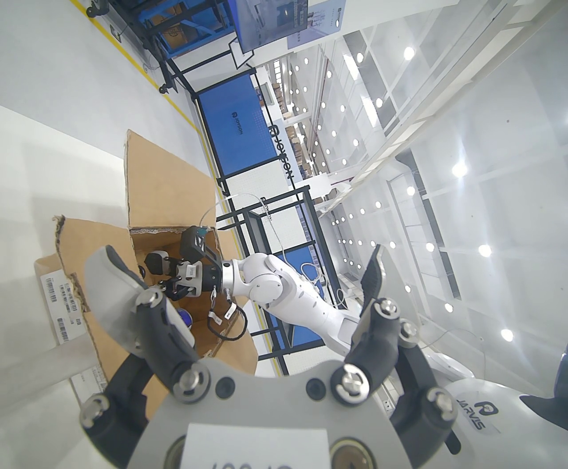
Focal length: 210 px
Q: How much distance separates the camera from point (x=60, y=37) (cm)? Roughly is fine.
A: 111
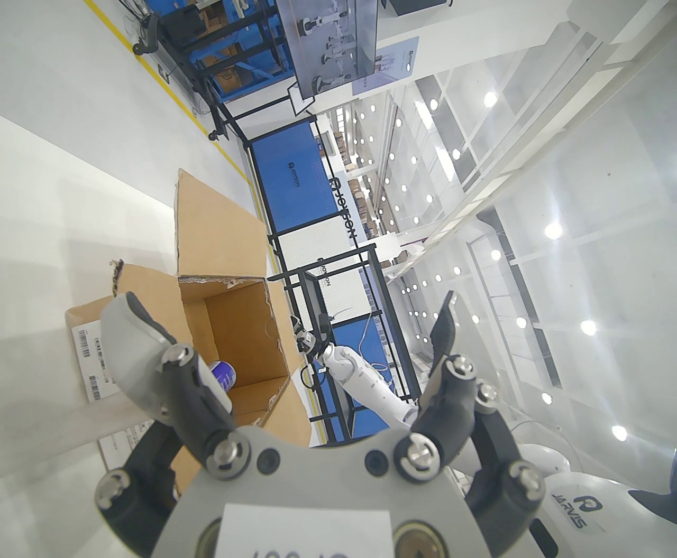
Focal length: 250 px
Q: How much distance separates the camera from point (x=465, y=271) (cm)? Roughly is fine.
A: 538
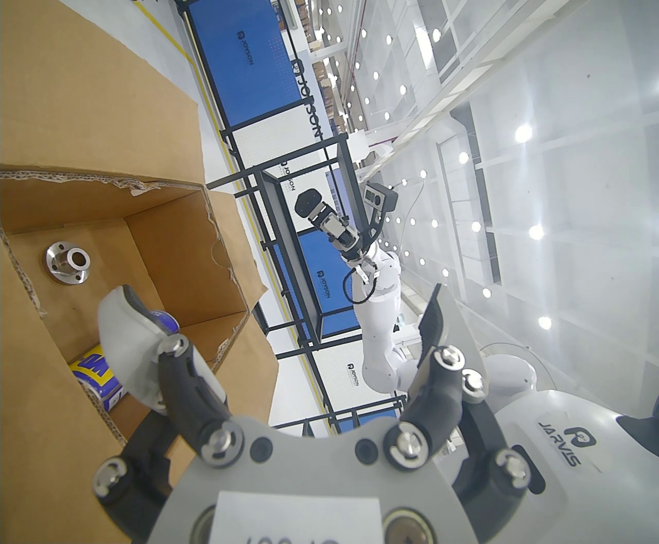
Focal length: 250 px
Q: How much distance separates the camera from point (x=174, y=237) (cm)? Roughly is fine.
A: 41
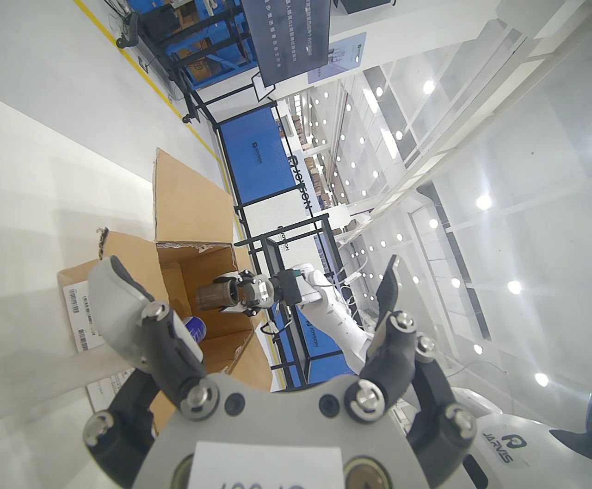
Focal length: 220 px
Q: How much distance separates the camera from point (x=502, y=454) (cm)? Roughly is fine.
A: 29
